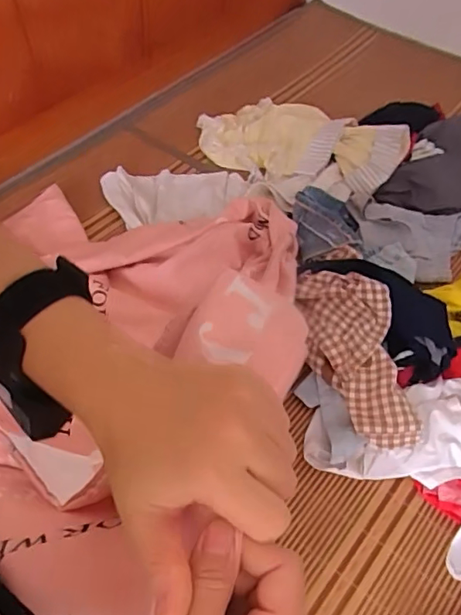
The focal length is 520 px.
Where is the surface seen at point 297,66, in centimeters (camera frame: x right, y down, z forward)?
(16.9, -59.1, 136.9)

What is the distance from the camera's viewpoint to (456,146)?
4.159 ft

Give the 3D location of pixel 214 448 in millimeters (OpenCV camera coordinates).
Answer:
(-7, 62, 222)

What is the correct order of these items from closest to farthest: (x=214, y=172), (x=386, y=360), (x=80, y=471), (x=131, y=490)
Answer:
1. (x=131, y=490)
2. (x=80, y=471)
3. (x=386, y=360)
4. (x=214, y=172)

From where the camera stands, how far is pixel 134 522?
220mm

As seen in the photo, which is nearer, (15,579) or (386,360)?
(15,579)

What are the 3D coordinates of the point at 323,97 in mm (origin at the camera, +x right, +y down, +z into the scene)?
(239, -523, 1388)

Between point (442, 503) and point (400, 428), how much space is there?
0.127 meters

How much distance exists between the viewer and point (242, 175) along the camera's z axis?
1215mm

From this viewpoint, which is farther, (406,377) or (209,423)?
(406,377)

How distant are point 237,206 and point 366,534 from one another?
0.669m

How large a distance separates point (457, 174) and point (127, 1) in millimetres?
844

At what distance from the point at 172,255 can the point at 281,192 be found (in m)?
0.319

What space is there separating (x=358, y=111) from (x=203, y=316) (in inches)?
49.68

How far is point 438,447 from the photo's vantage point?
773mm

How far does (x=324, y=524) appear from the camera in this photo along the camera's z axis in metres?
0.747

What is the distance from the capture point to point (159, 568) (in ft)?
0.665

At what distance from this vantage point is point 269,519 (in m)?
0.218

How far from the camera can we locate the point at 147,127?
1458 millimetres

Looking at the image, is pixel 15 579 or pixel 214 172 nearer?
pixel 15 579

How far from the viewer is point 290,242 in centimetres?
98.1

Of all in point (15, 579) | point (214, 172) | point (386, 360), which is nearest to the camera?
point (15, 579)

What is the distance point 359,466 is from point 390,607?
0.663 ft
